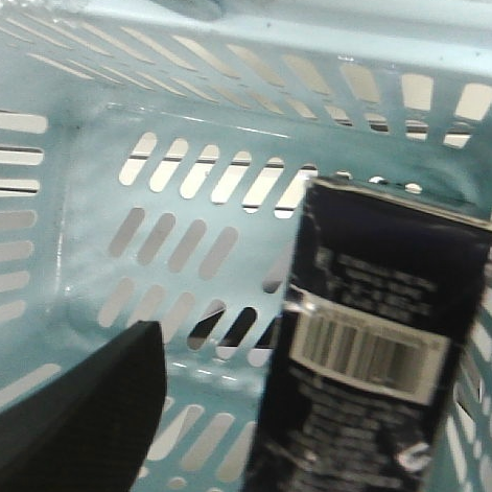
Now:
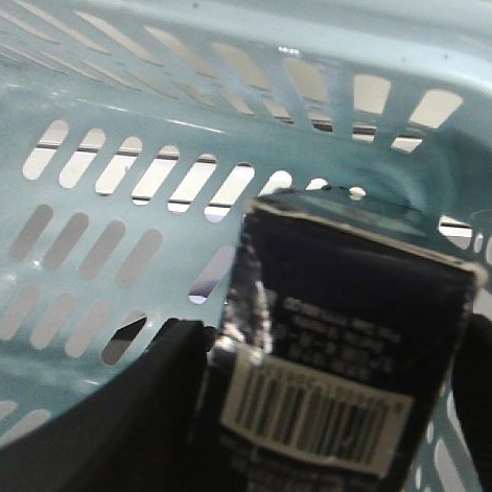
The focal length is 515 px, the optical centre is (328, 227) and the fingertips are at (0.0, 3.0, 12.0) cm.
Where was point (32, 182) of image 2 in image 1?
[127, 187]
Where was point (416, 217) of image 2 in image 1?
[470, 209]
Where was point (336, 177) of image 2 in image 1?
[394, 174]
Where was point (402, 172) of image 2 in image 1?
[455, 168]
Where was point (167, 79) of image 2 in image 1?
[242, 91]
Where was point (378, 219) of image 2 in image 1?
[424, 200]
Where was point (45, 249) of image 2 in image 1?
[138, 246]
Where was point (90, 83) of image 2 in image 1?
[175, 98]
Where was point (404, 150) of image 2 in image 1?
[456, 146]
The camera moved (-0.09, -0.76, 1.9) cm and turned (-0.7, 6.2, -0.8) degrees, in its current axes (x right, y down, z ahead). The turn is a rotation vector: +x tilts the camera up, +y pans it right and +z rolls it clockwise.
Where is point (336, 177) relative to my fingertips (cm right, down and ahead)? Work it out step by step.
In image 1: (394, 174)
Lens distortion: small
Corrected for the turn = (394, 174) rotated by (0.7, -6.2, 0.8) degrees = (339, 169)
Disparity in y = 169 - 177 = -8 px, too small to triangulate
Depth by eye ≈ 23.5 cm
Right of the camera = (x - centre x) · depth / focal length = (336 - 328) · 23.5 / 515 = 0.4 cm
Down from the camera = (y - centre y) · depth / focal length = (177 - 227) · 23.5 / 515 = -2.3 cm
Offset = (right, down, depth) - fingertips = (0.4, -2.3, 23.5) - (0.0, 3.0, 12.0) = (0.4, -5.3, 11.5) cm
Is that point where the fingertips would close? no
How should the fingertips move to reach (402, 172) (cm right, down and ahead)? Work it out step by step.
In image 1: (455, 168)
Lens distortion: small
Corrected for the turn = (455, 168) rotated by (0.7, -6.2, 0.8) degrees = (398, 164)
Disparity in y = 164 - 172 = -8 px, too small to triangulate
Depth by eye ≈ 21.7 cm
Right of the camera = (x - centre x) · depth / focal length = (402 - 328) · 21.7 / 515 = 3.1 cm
Down from the camera = (y - centre y) · depth / focal length = (172 - 227) · 21.7 / 515 = -2.3 cm
Offset = (right, down, depth) - fingertips = (3.1, -2.3, 21.7) - (0.0, 3.0, 12.0) = (3.1, -5.3, 9.7) cm
Is that point where the fingertips would close? no
